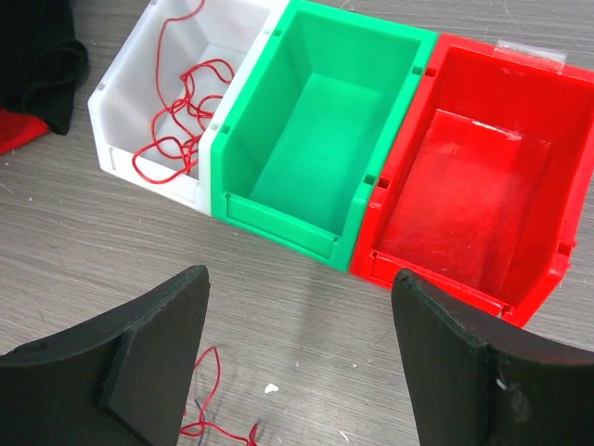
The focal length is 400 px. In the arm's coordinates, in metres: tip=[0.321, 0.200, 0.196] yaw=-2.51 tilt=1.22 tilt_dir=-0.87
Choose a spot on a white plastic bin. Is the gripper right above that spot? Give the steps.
White plastic bin: at (226, 32)
Going straight down, the gripper lands at: (341, 325)
Offset right in the picture ≈ -0.097 m
Offset up in the picture ≈ 0.272 m
Picture right, in the arm's axes = (cos(yaw), sin(yaw)) = (cos(-2.51), sin(-2.51)) = (-0.807, -0.590)
Picture up, in the arm's axes = (-sin(yaw), cos(yaw)) = (0.590, -0.807)
Move = offset right × picture right + offset up × picture up = -0.097 × (-0.807, -0.590) + 0.272 × (0.590, -0.807) = (0.239, -0.162) m
Target = tip + move = (0.321, 0.200) + (0.239, -0.162) = (0.560, 0.038) m
Distance to move = √(0.239² + (-0.162)²) = 0.289 m
Lined up (within 0.02 m)? 0.289 ≥ 0.02, so no
